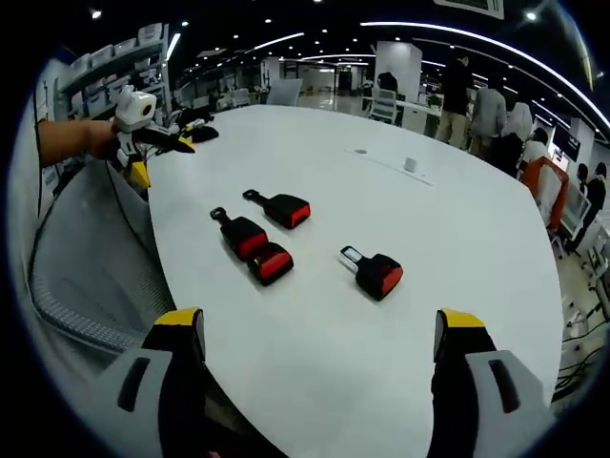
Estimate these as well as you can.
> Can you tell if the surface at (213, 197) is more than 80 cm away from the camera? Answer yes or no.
No.
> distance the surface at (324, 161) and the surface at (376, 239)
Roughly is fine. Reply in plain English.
Straight-line distance, the surface at (324, 161) to the surface at (376, 239): 35 cm.
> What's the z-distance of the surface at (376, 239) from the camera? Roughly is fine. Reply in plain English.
The camera is separated from the surface at (376, 239) by 33 cm.
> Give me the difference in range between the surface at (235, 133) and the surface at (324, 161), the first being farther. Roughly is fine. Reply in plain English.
Relative to the camera, the surface at (235, 133) is deeper than the surface at (324, 161) by 29 cm.
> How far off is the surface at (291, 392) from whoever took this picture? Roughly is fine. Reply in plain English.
The distance between the lens and the surface at (291, 392) is 15 cm.
